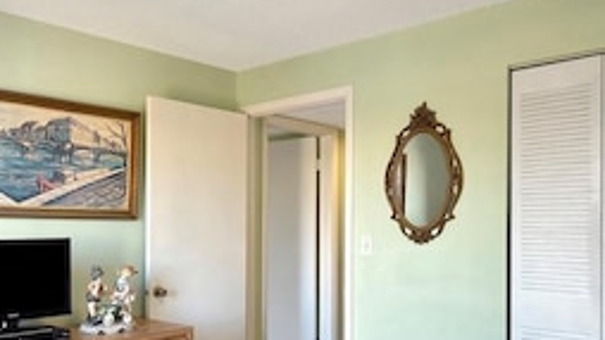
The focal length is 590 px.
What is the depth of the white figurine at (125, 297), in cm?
328.5
